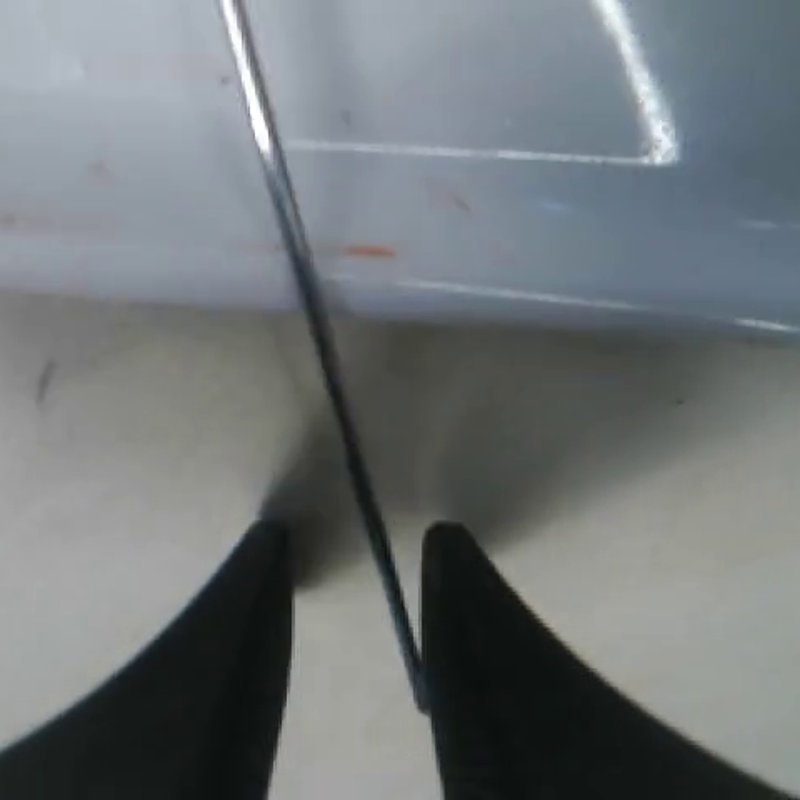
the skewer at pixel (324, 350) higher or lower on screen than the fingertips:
higher
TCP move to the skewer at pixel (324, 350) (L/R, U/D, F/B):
left: 5 mm / up: 35 mm / forward: 2 mm
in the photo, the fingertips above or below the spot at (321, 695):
above
